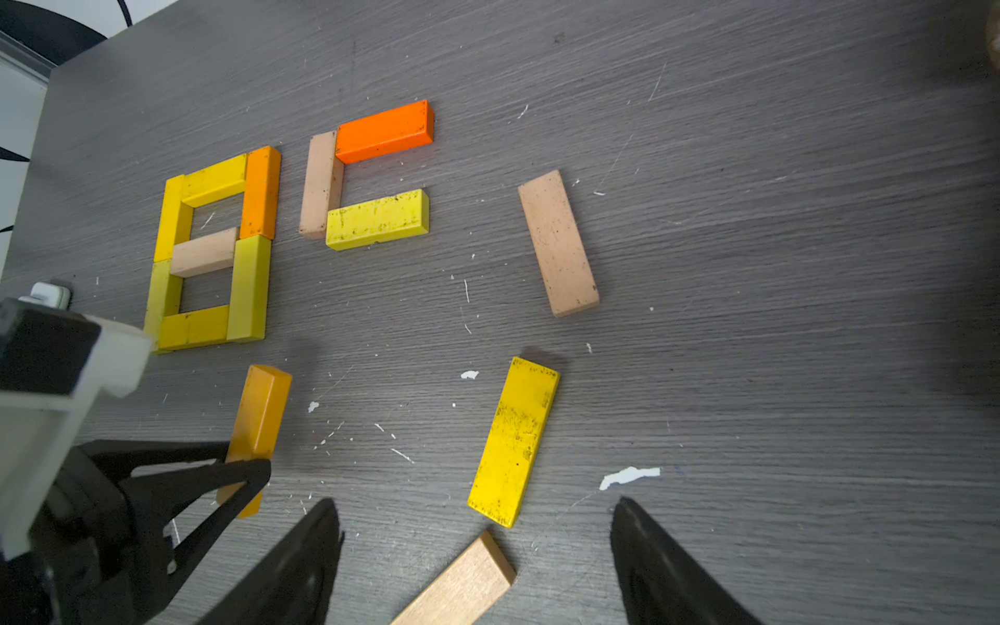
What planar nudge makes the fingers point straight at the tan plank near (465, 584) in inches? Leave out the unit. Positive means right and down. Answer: -0.5, 5.6
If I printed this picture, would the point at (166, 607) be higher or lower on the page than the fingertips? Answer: lower
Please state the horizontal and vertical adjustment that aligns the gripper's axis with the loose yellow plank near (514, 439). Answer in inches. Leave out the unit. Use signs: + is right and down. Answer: 0.7, 2.8
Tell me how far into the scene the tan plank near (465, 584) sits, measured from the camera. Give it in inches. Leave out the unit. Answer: 8.3
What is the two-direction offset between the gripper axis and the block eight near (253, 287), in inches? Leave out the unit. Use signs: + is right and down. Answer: -8.3, 1.3
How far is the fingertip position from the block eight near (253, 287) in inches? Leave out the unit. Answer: 12.3
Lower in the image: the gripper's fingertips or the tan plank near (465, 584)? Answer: the tan plank near (465, 584)
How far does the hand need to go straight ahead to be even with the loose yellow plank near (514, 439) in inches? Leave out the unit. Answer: 3.8
